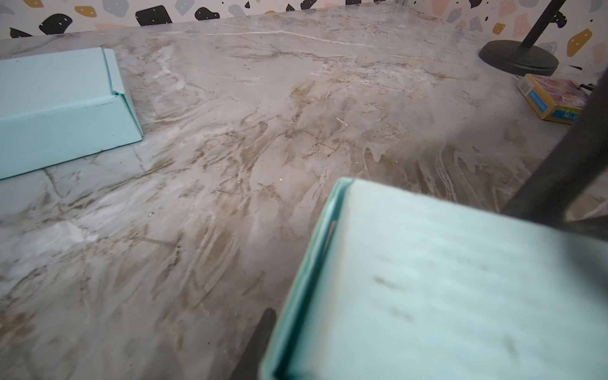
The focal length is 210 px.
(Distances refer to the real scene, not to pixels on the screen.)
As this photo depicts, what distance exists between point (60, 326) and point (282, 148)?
0.188 meters

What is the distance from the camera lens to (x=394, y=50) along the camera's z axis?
1.274ft

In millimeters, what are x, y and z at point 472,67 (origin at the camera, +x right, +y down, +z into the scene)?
(291, -209, 360)

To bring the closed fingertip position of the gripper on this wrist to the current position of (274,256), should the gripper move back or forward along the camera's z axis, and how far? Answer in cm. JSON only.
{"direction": "forward", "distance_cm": 5.4}

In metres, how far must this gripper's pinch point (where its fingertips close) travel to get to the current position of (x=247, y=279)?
0.055

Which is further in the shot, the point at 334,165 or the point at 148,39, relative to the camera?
the point at 148,39

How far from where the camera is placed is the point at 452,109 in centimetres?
27.8

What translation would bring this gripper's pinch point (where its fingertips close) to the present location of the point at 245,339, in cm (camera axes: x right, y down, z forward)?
(-3.0, 2.1, 2.5)

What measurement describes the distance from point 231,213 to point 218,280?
48 millimetres

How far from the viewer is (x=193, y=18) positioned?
1.444 ft

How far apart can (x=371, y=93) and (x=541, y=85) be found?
22.9 cm

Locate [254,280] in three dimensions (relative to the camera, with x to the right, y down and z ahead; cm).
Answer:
(-2.9, 4.8, 13.8)

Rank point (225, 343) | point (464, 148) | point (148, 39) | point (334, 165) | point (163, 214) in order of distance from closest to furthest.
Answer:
point (225, 343), point (163, 214), point (334, 165), point (464, 148), point (148, 39)

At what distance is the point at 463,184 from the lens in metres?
0.198

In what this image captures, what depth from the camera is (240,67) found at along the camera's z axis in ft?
1.028

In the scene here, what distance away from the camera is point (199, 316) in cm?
12.4

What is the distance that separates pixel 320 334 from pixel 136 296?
4.72 inches

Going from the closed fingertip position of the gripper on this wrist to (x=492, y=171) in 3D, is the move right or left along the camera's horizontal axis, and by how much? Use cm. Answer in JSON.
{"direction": "right", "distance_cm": 19.2}

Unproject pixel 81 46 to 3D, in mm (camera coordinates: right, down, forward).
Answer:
(-330, -217, 324)

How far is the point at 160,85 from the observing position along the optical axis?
0.891 ft

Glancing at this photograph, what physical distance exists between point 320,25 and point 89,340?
0.557 m

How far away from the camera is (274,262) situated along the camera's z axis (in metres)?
0.145

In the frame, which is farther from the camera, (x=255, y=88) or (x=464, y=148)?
(x=255, y=88)

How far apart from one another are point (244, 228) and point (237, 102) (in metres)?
0.167

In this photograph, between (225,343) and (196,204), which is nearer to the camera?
(225,343)

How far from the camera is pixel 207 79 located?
0.287 m

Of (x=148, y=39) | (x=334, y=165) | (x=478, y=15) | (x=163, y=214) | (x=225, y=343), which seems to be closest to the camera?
(x=225, y=343)
